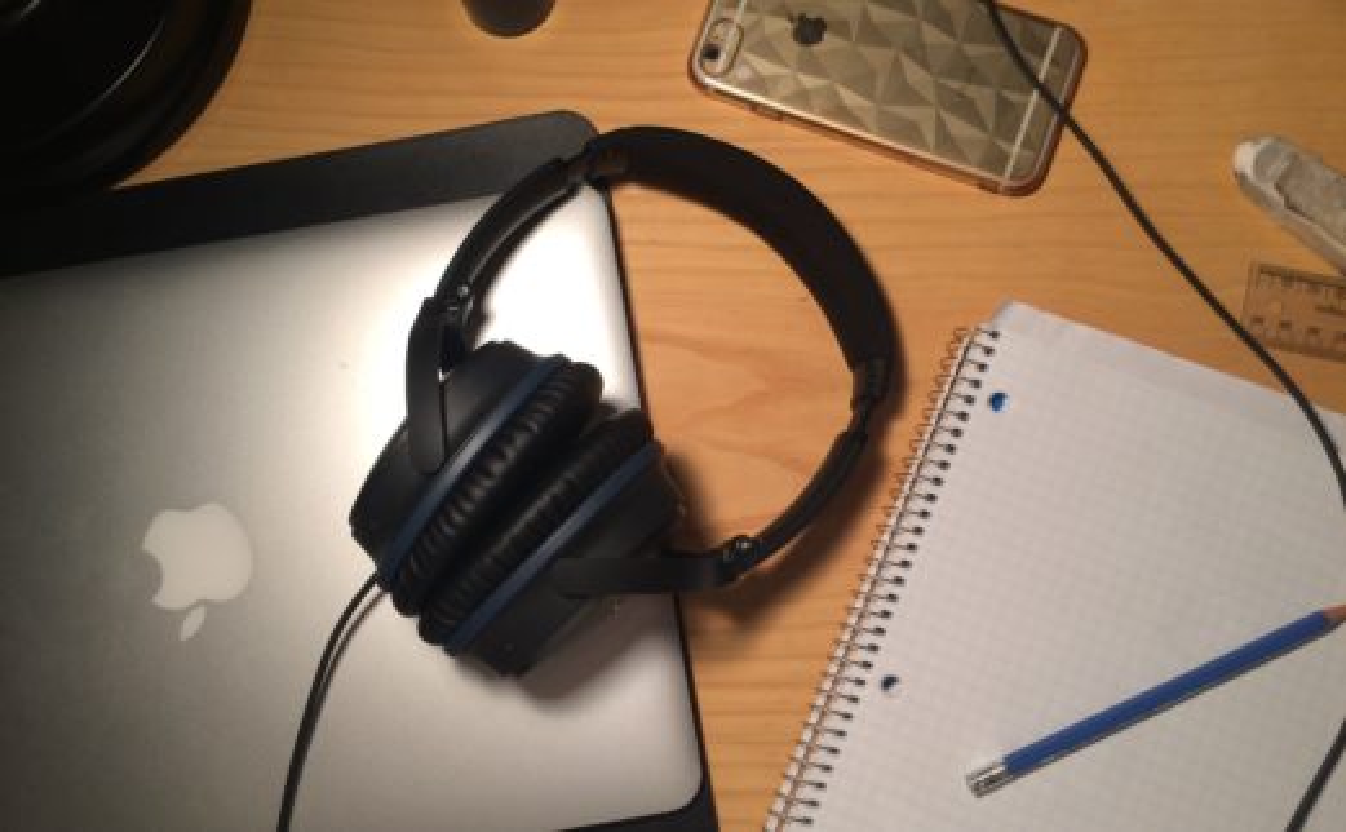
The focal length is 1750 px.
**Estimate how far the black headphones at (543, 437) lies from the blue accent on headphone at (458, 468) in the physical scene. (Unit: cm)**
2.8 cm

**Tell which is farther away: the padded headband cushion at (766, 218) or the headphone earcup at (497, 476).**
the padded headband cushion

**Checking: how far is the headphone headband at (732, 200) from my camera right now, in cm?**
63.9 cm

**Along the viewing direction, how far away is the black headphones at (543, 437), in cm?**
55.3 cm

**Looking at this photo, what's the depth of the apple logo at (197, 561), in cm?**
62.2 cm

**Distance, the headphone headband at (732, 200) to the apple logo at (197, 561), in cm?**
23.2 cm

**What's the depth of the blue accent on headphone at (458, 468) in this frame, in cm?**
54.9 cm

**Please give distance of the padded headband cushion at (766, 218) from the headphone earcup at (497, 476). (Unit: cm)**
15.1 cm

